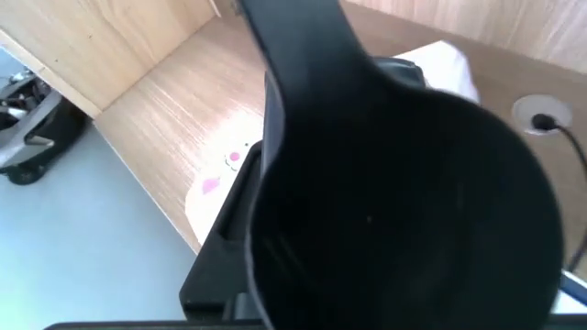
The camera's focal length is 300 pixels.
**Need the closer of the spot at (x=571, y=53) and the spot at (x=167, y=61) to the camera. Answer in a sentence.**
In this photo, of the spot at (x=571, y=53) and the spot at (x=167, y=61), the one closer to the camera is the spot at (x=571, y=53).

**what is distance of the spot at (x=526, y=98) to the camera
(in inches) Roughly is fine. Answer in a sentence.**
The spot at (x=526, y=98) lies at roughly 16 inches from the camera.

**Give me the range from the camera to the spot at (x=531, y=88). (in inches) Roughly is fine. Answer in a sentence.**
From the viewpoint of this photo, the spot at (x=531, y=88) is 16 inches away.

